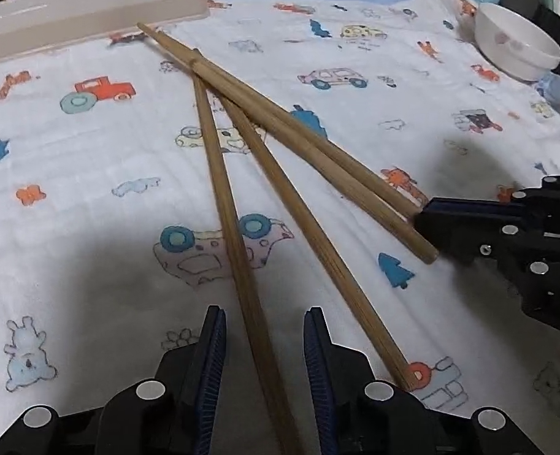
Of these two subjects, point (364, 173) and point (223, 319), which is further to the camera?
point (364, 173)

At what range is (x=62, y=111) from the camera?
179 millimetres

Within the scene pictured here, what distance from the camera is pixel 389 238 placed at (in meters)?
0.168

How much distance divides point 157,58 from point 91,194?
0.127 metres

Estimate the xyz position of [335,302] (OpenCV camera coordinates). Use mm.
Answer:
(21, 28, 142)

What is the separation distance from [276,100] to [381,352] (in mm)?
155

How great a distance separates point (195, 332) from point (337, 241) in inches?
2.82

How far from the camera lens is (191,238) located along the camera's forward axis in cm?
14.7

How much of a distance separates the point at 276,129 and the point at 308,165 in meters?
0.025

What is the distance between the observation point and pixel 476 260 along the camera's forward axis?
17.1cm

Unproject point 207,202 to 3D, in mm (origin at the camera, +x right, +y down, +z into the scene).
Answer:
(-31, -11, 160)

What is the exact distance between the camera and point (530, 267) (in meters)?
0.110

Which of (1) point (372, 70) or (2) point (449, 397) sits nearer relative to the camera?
(2) point (449, 397)

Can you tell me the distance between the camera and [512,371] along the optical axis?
5.29 inches

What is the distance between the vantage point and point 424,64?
0.314m

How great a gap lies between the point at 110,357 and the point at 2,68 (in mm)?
228

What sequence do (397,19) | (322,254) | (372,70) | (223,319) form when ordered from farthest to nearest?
(397,19) → (372,70) → (322,254) → (223,319)

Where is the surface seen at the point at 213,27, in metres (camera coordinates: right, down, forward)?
(-0.053, -0.164, 0.275)

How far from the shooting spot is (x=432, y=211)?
6.47 inches

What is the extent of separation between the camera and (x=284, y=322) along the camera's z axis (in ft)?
0.436

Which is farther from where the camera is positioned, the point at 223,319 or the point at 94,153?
the point at 94,153

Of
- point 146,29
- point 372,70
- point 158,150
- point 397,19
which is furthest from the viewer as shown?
point 397,19

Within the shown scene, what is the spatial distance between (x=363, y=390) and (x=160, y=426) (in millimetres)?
44
